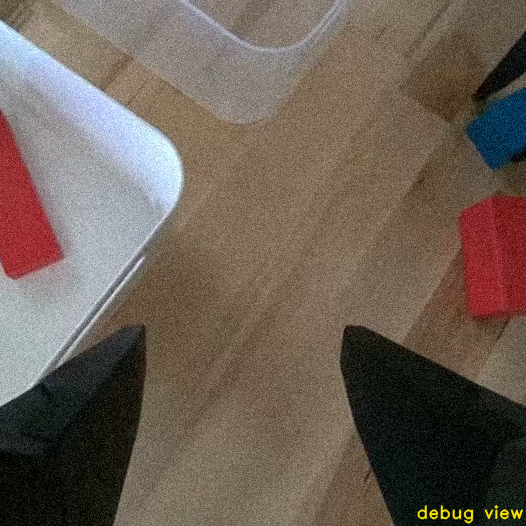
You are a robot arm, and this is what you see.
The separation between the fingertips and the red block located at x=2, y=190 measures one hundred ninety-one millimetres.
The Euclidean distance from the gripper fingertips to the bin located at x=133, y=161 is one hundred forty-six millimetres.
